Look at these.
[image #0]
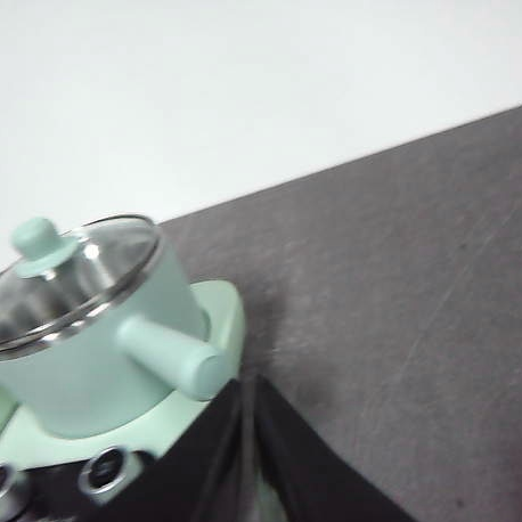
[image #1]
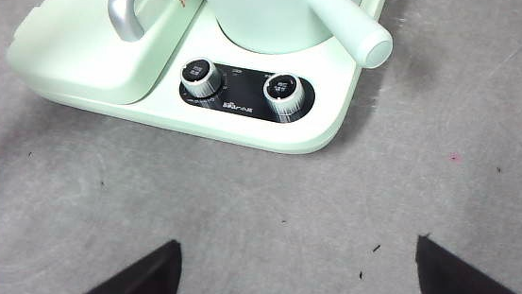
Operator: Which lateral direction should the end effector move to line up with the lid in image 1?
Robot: left
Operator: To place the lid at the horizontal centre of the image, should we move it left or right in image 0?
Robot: right
